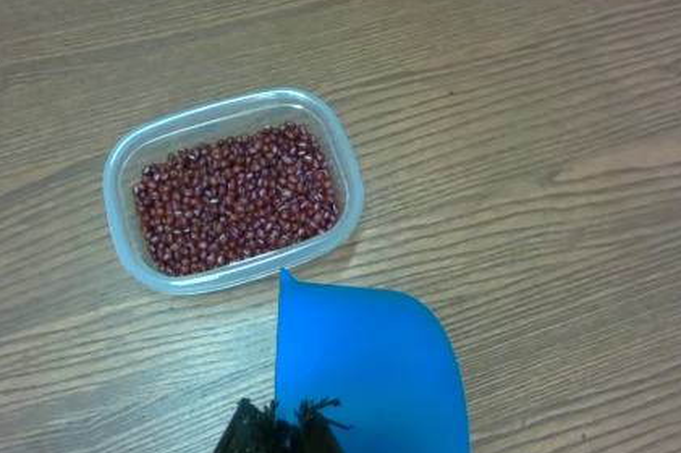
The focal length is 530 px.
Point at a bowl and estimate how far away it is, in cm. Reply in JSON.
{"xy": [238, 115], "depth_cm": 35.7}
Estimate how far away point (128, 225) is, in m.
0.34
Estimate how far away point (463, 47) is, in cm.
44.7
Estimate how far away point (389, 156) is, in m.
0.42
